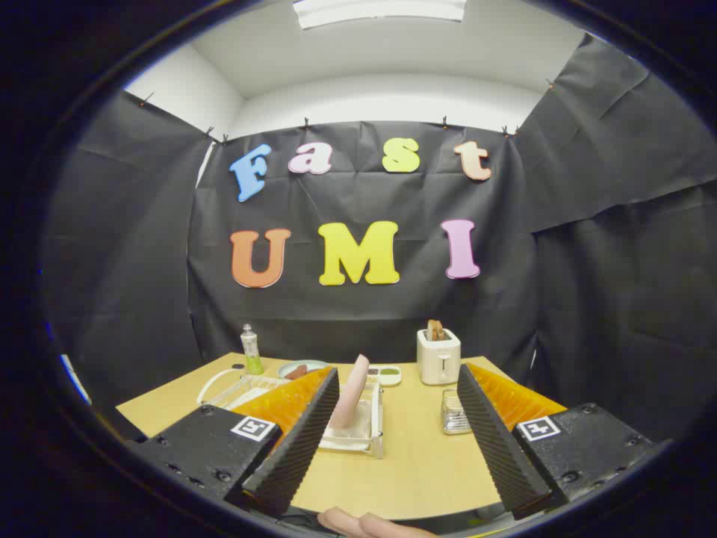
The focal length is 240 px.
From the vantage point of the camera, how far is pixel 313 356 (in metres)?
0.993

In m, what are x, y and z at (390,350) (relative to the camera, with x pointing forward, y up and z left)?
(0.976, -0.404, -0.130)

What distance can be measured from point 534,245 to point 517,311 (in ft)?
1.282

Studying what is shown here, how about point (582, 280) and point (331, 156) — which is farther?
point (331, 156)

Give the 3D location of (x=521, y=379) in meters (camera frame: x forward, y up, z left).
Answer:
(0.898, -0.667, -0.811)

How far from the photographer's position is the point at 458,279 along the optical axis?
990mm

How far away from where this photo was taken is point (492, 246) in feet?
3.264

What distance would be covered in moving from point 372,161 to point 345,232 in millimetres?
427

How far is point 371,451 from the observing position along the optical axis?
321 millimetres

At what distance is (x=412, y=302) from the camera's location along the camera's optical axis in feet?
3.248

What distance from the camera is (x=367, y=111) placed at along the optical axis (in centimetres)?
112.3

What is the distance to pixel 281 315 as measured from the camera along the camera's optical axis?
1.015 metres

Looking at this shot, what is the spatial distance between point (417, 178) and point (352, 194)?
1.041ft

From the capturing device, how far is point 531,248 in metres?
0.944

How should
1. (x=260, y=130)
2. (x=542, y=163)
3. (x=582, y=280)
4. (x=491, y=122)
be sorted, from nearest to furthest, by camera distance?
(x=582, y=280)
(x=542, y=163)
(x=491, y=122)
(x=260, y=130)

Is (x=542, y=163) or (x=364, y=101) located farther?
(x=364, y=101)

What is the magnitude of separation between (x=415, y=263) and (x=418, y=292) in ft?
0.471

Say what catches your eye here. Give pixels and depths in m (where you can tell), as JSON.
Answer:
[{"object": "small wire basket", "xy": [455, 412]}, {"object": "pink plate", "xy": [352, 392]}, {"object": "small bottle", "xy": [251, 350], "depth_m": 0.747}, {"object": "clear dish rack", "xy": [365, 426]}, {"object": "pale bowl", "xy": [302, 368], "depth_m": 0.782}, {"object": "white toaster", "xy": [438, 357], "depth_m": 0.642}]
